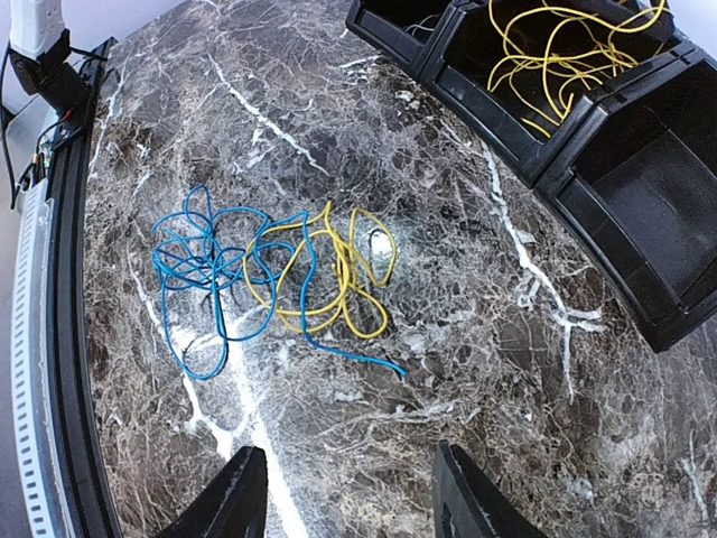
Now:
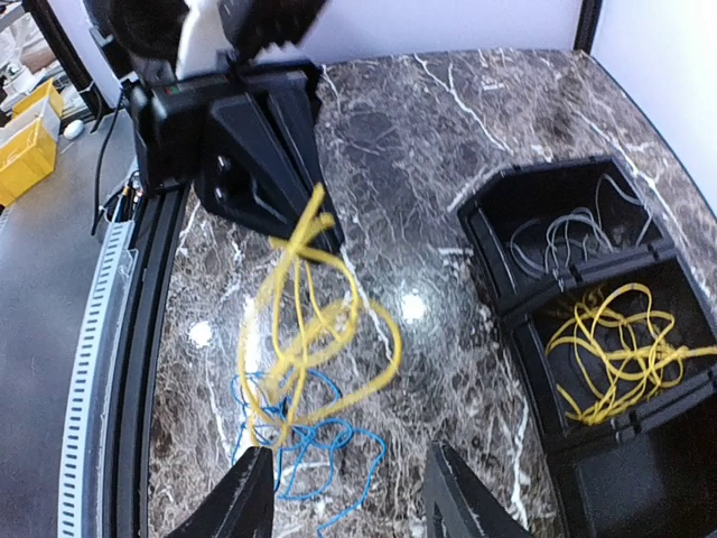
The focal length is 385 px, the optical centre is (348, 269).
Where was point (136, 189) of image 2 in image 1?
[44, 155]
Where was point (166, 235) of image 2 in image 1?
[76, 173]
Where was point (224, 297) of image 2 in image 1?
[136, 190]
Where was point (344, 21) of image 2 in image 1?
out of view
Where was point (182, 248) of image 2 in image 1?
[92, 174]
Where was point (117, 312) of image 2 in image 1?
[41, 257]
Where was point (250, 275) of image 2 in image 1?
[158, 160]
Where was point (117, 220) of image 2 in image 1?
[32, 186]
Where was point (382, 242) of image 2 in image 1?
[281, 81]
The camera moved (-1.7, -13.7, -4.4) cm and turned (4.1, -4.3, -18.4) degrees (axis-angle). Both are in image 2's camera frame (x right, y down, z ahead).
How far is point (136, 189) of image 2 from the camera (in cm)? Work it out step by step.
Same point in image 1: (44, 155)
Lens distortion: too large to triangulate
Depth ≈ 49.8 cm
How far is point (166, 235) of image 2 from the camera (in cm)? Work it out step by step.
Same point in image 1: (76, 173)
Lens distortion: too large to triangulate
Depth ≈ 44.6 cm
